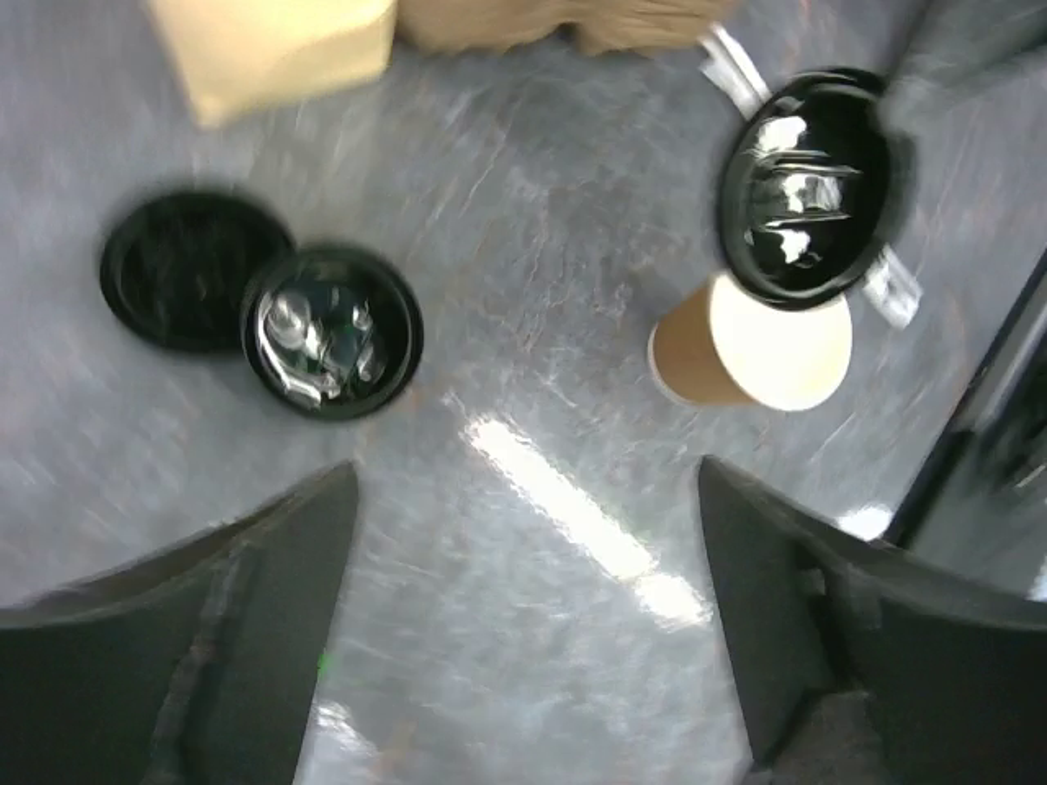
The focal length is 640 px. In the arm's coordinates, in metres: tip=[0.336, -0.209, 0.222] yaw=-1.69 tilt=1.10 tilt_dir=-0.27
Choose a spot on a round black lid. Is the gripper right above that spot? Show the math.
Round black lid: at (180, 260)
Where the gripper would land: (423, 502)
Error right in the picture ≈ -0.125 m
Error up in the picture ≈ 0.116 m
Picture right, in the arm's axes = (cos(yaw), sin(yaw)) = (cos(-1.69), sin(-1.69)) = (-0.119, -0.993)
Picture up, in the arm's axes = (-sin(yaw), cos(yaw)) = (0.993, -0.119)
Move = error right × picture right + error up × picture up = -0.125 × (-0.119, -0.993) + 0.116 × (0.993, -0.119) = (0.130, 0.110) m
New position = tip + move = (0.336, -0.209) + (0.130, 0.110) = (0.466, -0.099) m
Distance to move = √(0.130² + 0.110²) = 0.170 m
Lined up (within 0.02 m)? 0.170 ≥ 0.02, so no
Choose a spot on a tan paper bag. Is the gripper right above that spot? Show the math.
Tan paper bag: at (246, 56)
Where the gripper would land: (423, 502)
Error right in the picture ≈ -0.098 m
Error up in the picture ≈ 0.211 m
Picture right, in the arm's axes = (cos(yaw), sin(yaw)) = (cos(-1.69), sin(-1.69)) = (-0.119, -0.993)
Picture up, in the arm's axes = (-sin(yaw), cos(yaw)) = (0.993, -0.119)
Move = error right × picture right + error up × picture up = -0.098 × (-0.119, -0.993) + 0.211 × (0.993, -0.119) = (0.221, 0.072) m
New position = tip + move = (0.336, -0.209) + (0.221, 0.072) = (0.557, -0.137) m
Distance to move = √(0.221² + 0.072²) = 0.232 m
Lined up (within 0.02 m)? 0.232 ≥ 0.02, so no
